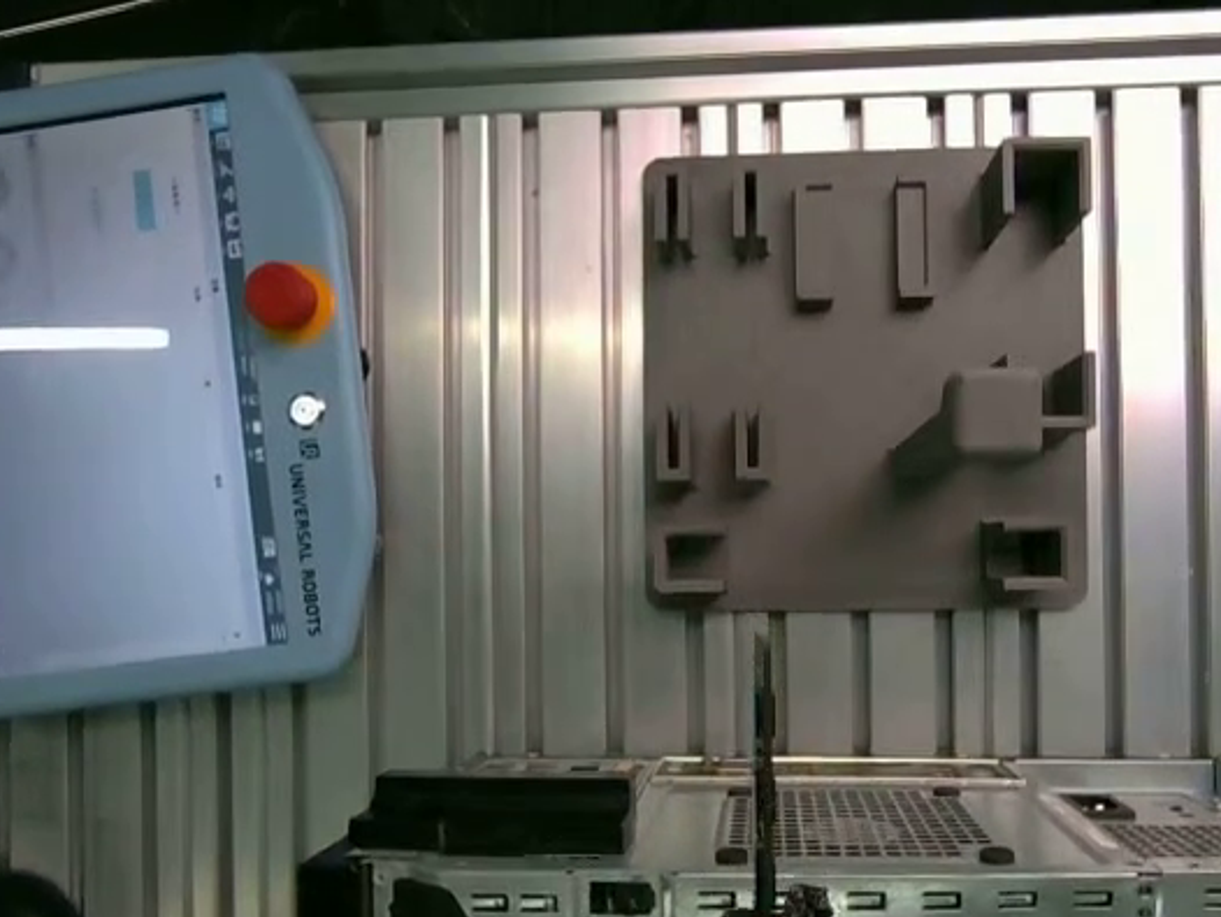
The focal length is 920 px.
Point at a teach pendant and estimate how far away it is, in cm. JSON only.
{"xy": [131, 374], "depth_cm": 42.9}
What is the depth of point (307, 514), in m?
0.419
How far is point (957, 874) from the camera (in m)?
0.269
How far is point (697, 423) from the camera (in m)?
0.438
